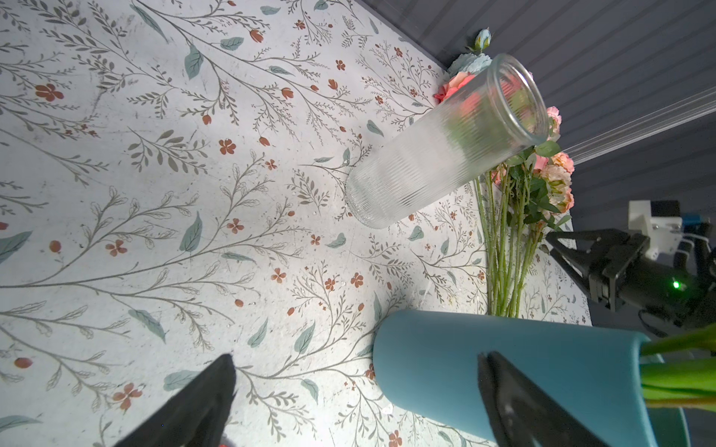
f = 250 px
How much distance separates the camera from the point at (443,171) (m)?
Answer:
0.221 metres.
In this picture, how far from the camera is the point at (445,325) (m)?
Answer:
0.230 metres.
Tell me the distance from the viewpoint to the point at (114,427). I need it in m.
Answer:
0.176 metres.
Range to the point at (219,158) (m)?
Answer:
0.253 metres.
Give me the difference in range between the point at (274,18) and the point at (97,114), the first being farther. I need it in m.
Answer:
0.118 metres.
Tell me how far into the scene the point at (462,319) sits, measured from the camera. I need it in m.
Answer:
0.228 metres.
